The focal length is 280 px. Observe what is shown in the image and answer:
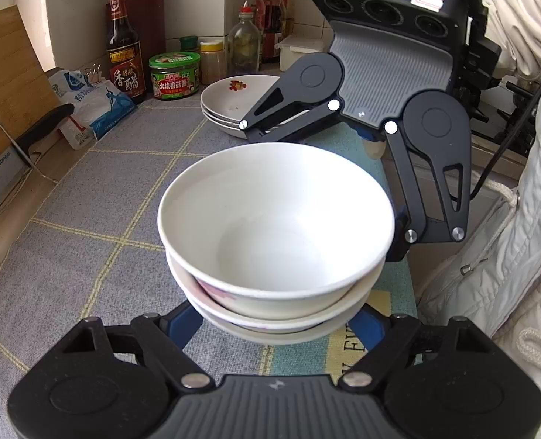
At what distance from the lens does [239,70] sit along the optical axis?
519mm

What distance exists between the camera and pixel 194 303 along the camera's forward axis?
100 mm

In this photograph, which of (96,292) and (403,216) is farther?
(96,292)

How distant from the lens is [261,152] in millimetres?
160

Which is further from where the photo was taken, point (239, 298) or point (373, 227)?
point (373, 227)

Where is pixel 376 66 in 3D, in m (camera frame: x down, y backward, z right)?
(-0.096, -0.142, 0.065)

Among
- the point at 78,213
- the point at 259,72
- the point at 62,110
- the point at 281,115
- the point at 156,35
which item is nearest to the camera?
the point at 281,115

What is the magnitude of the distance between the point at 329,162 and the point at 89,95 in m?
0.429

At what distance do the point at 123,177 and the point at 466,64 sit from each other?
35.9cm

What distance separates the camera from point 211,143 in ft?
1.187

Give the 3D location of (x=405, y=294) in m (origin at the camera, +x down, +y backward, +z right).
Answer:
(0.066, -0.216, 0.120)

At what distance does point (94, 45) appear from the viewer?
0.396 metres

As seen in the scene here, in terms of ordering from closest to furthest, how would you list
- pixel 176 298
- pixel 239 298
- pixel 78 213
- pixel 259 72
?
pixel 239 298, pixel 176 298, pixel 78 213, pixel 259 72

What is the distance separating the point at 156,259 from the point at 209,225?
0.111 m

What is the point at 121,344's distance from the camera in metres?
0.084

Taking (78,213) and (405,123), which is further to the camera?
(78,213)

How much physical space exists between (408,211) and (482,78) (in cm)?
10.5

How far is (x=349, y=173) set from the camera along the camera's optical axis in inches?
5.85

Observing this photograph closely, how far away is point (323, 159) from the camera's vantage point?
15.6cm

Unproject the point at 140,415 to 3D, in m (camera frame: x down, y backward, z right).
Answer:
(0.040, -0.041, -0.027)

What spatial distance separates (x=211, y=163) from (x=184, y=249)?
0.053 m

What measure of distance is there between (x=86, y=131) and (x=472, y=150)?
30.55 inches

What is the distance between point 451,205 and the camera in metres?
0.123
